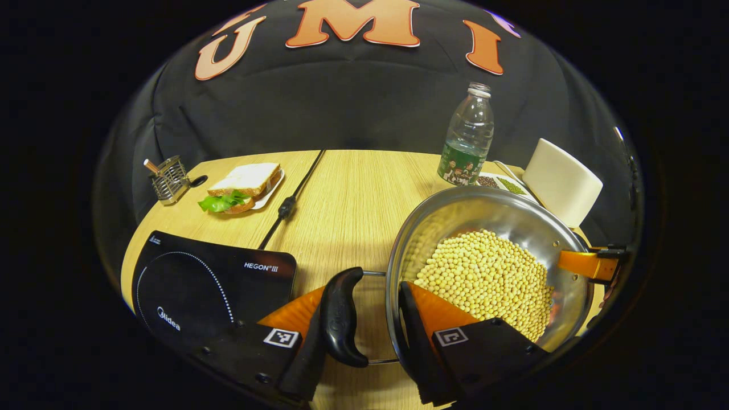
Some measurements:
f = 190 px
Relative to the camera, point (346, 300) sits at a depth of 10.6 cm.
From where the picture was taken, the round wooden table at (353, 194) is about 31.7 cm away.
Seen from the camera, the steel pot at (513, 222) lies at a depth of 19.8 cm.
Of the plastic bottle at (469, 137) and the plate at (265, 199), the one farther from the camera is the plate.
